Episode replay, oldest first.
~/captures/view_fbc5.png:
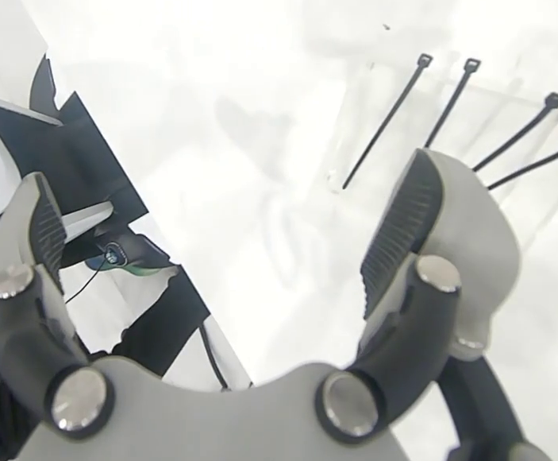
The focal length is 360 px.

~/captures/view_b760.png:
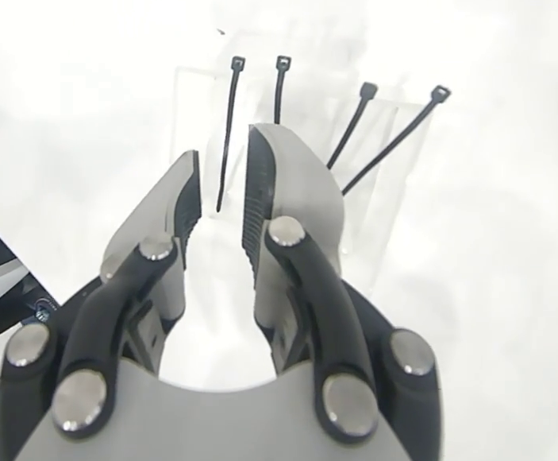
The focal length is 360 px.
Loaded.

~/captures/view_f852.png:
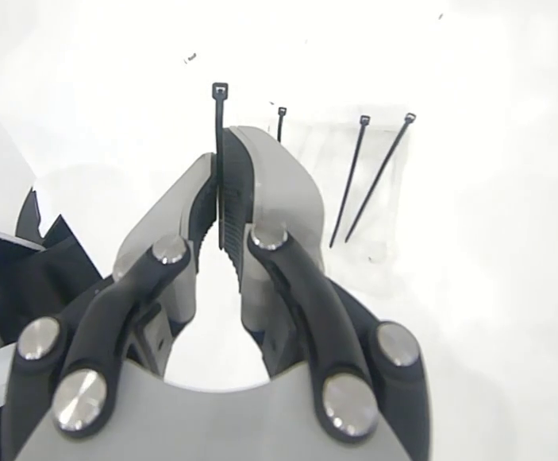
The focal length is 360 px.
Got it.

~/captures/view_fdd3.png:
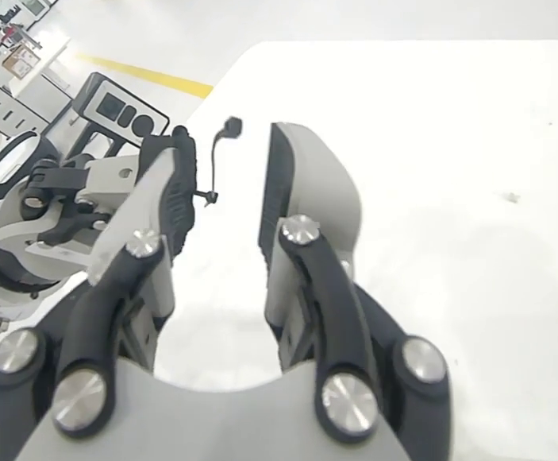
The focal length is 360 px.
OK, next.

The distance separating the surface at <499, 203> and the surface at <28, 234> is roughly 34.9 centimetres.
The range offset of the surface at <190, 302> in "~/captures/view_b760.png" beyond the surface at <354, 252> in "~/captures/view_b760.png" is 3.7 centimetres.
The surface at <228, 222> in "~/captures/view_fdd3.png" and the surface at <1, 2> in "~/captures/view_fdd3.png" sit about 614.8 centimetres from each other.
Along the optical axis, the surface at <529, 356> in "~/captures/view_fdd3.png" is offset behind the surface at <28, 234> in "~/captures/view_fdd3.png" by 12.4 centimetres.
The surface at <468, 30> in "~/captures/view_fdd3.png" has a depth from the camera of 126.3 centimetres.
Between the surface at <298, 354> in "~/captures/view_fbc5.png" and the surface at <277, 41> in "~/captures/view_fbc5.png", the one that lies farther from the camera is the surface at <298, 354> in "~/captures/view_fbc5.png".
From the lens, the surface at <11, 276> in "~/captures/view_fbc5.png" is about 8.0 centimetres away.
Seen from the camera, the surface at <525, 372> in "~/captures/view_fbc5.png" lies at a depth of 24.6 centimetres.
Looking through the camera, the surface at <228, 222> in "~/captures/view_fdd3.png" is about 46.7 centimetres away.
